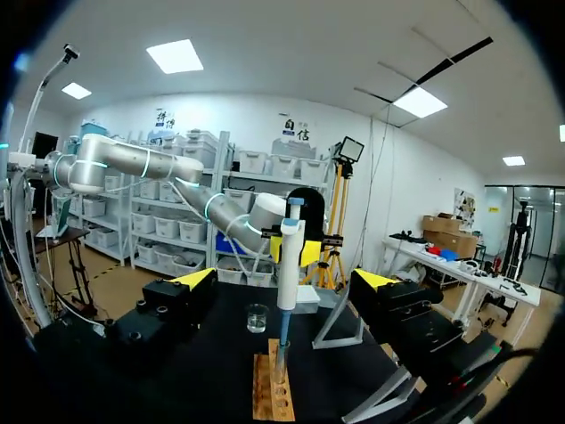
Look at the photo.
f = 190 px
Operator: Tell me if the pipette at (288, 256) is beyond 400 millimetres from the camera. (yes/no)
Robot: No
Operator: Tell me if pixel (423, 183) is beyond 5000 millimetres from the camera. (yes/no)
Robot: No
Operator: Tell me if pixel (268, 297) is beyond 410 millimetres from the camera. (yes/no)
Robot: Yes
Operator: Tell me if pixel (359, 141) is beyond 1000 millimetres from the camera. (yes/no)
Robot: Yes
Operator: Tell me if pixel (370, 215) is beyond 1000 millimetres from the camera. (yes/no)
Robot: Yes
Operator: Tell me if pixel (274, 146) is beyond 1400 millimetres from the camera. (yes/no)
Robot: Yes
